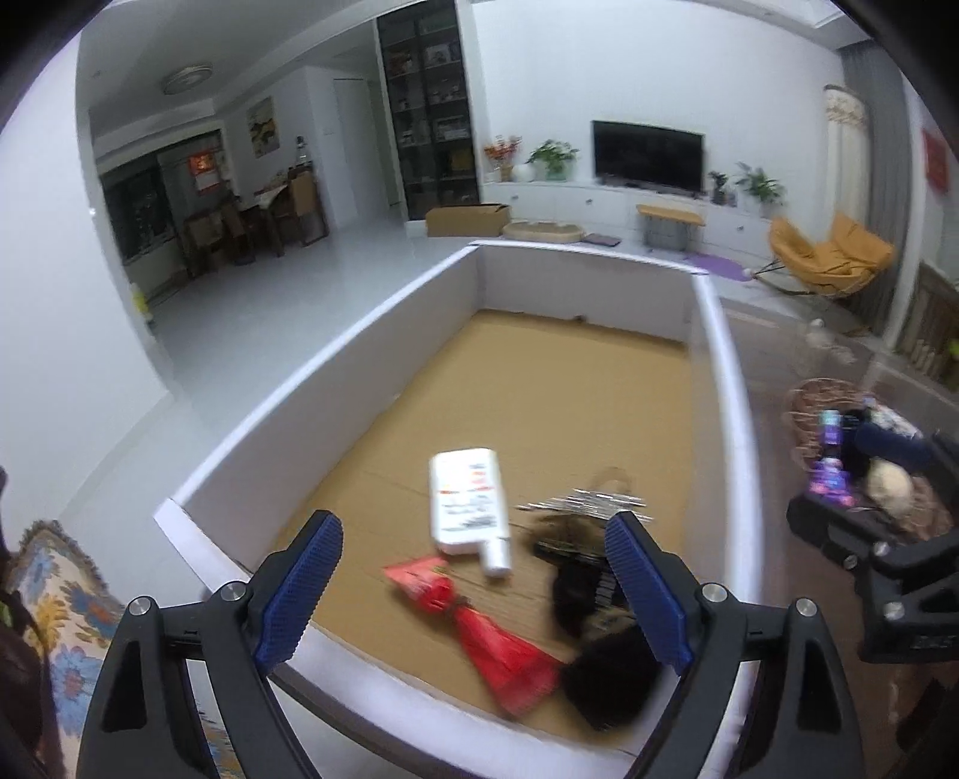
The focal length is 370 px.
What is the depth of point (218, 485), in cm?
20.8
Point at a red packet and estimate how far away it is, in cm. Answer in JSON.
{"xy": [480, 624], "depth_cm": 19.0}
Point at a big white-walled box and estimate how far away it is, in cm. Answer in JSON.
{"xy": [336, 360], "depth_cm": 30.2}
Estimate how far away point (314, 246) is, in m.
3.357
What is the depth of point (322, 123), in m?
2.970
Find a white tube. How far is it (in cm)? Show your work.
Pixel: (469, 504)
Edge pixels: (430, 516), (507, 512)
Apparent size = √((507 − 430)² + (516 − 512)²) = 77 px
Real size ≈ 5.4 cm
Depth = focal length × real size / apparent size = 370 × 5.4 / 77 = 25.9 cm
